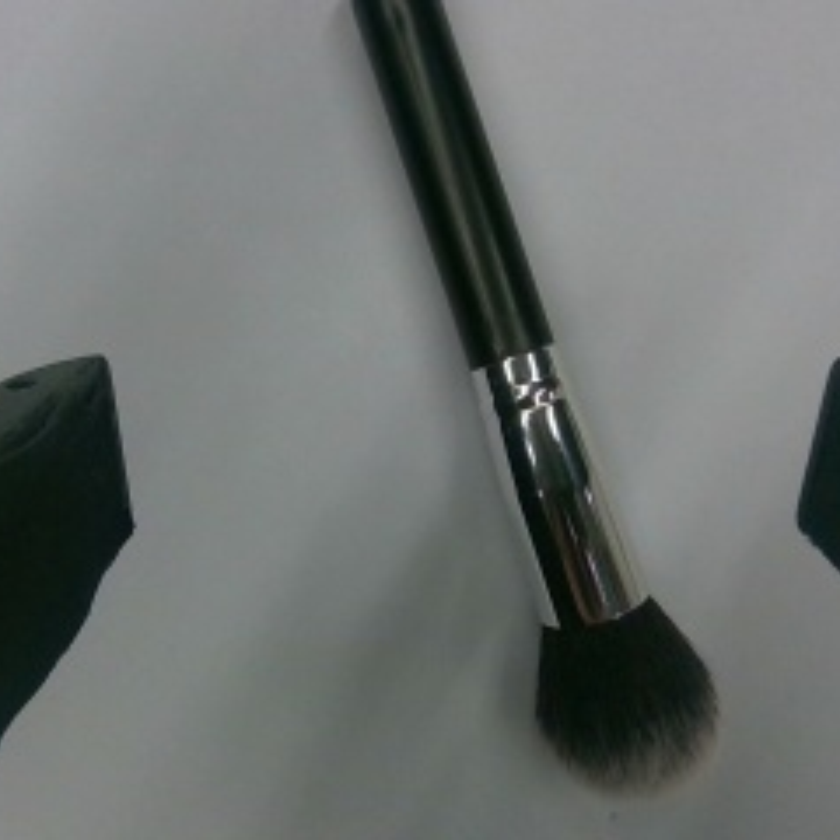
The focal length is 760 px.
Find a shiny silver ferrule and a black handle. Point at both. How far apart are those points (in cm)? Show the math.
Shiny silver ferrule: pixel (586, 586), depth: about 14.0 cm
Black handle: pixel (428, 75), depth: about 14.0 cm
Difference across the image: about 9.9 cm
Depth difference = 14.0 - 14.0 = 0.0 cm
Straight-line distance = sqrt(difference across the image^2 + depth difference^2) = sqrt(9.9^2 + 0.0^2) = 9.9 cm
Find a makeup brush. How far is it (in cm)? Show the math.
Position in the image: (628, 708)
Edge pixels: (375, 76), (657, 785)
Apparent size = sqrt((657 - 375)^2 + (785 - 76)^2) = 763 px
Physical size: about 14.3 cm
Depth = focal length * physical size / apparent size = 760 * 14.3 / 763 = 14.2 cm
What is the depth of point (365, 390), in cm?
15.7
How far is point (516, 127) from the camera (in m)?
0.154
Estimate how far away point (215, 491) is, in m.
0.159
